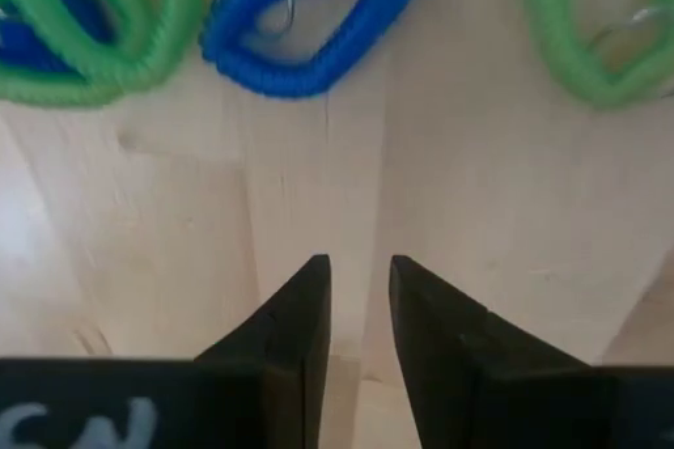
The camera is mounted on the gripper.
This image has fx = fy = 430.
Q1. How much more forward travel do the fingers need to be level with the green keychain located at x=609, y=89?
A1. ~2.3 centimetres

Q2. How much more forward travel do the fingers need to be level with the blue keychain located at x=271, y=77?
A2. ~3.7 centimetres

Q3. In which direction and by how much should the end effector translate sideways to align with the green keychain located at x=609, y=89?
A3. right by 6.8 centimetres

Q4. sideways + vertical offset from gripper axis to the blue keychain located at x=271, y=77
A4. left by 2.5 centimetres and up by 4.9 centimetres

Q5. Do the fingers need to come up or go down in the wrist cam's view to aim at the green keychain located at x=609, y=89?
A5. up

